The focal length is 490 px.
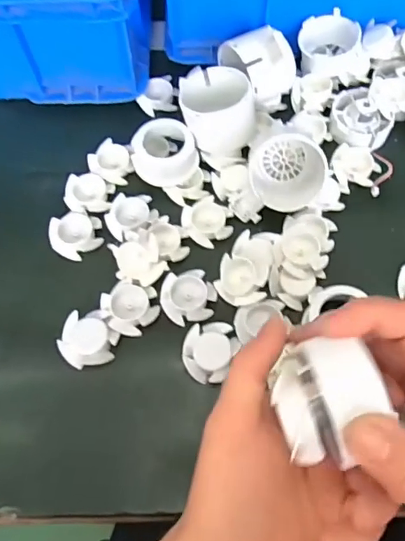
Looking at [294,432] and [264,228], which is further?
[264,228]

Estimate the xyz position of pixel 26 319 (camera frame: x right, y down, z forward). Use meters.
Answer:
(-0.135, 0.037, 0.389)

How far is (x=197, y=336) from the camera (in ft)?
1.163

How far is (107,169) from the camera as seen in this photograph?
421mm

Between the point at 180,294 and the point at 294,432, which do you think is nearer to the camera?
the point at 294,432

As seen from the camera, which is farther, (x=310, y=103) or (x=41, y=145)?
(x=41, y=145)

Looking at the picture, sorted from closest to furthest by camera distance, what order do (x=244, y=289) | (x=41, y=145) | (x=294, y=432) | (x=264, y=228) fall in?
(x=294, y=432) < (x=244, y=289) < (x=264, y=228) < (x=41, y=145)

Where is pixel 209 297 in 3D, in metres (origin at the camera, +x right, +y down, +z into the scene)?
(0.005, 0.019, 0.368)

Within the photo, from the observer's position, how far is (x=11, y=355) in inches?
14.89

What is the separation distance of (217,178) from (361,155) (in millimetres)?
126

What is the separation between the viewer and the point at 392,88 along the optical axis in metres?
0.416

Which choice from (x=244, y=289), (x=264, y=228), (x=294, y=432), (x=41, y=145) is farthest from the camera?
(x=41, y=145)

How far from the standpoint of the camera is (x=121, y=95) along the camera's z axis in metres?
0.442

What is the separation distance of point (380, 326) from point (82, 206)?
27.0 cm

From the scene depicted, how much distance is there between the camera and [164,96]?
0.447 meters

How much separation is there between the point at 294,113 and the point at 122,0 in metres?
0.182

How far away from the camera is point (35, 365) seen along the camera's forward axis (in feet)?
1.297

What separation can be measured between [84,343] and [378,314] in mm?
211

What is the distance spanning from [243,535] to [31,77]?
0.386 meters

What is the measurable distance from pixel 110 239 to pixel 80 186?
5.4cm

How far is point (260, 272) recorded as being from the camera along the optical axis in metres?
0.357

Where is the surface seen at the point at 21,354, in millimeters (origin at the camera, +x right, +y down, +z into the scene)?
(-136, 62, 385)

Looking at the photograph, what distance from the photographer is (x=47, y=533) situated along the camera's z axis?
1.035m
